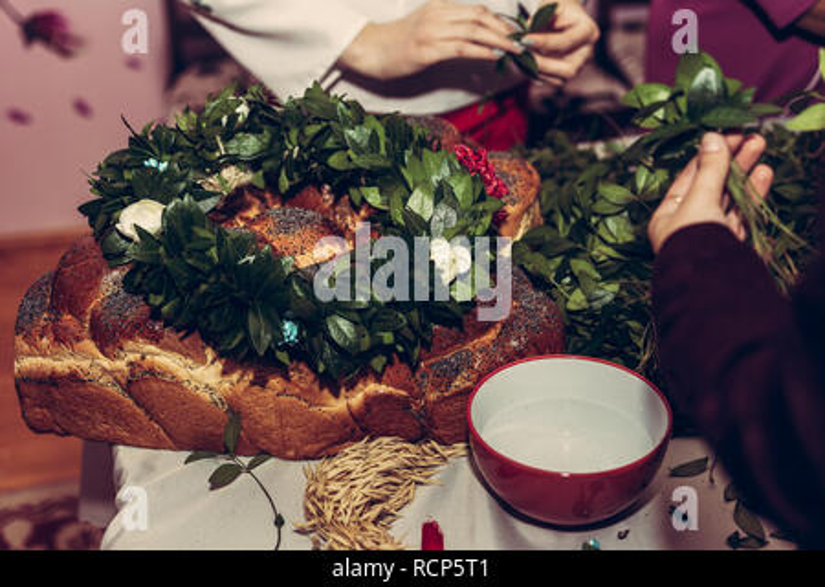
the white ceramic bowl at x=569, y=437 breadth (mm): 134
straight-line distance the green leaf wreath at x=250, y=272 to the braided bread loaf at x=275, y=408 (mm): 104
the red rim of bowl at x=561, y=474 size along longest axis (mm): 129
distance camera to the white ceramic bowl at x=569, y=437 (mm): 789
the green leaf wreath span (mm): 292
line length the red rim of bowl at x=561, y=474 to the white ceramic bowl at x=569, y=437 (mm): 85
